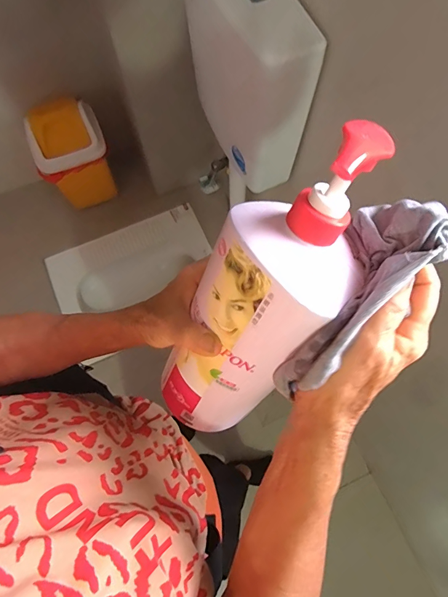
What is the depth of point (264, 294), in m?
0.243
